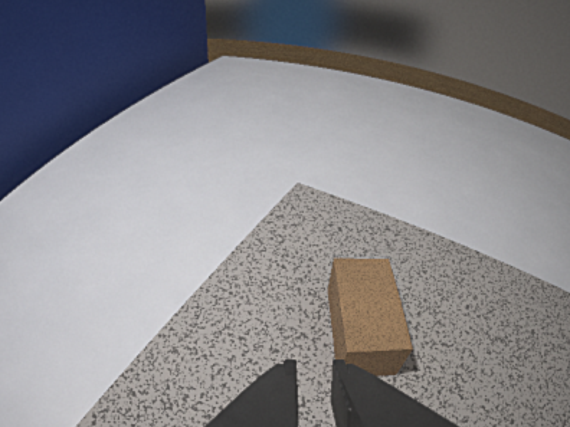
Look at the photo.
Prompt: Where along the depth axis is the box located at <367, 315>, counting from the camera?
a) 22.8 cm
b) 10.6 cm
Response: a

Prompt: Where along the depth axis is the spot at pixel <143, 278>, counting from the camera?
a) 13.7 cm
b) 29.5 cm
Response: b

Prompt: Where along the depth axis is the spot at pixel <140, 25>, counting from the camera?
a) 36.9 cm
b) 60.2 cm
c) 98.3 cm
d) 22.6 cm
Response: b

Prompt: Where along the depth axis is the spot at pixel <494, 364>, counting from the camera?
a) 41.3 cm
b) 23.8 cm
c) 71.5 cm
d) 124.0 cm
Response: b

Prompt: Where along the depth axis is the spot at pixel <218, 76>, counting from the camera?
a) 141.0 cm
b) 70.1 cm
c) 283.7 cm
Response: b

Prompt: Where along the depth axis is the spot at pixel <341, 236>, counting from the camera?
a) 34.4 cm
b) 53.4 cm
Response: a

